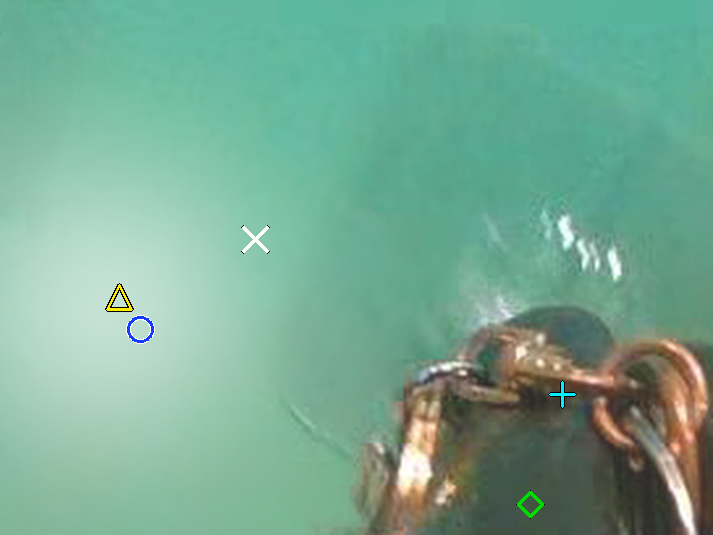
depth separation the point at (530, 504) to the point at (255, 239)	3.3 inches
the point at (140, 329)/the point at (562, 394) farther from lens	the point at (140, 329)
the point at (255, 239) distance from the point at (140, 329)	1.1 inches
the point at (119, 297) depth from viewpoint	6.6 inches
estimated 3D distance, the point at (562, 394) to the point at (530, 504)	0.9 inches
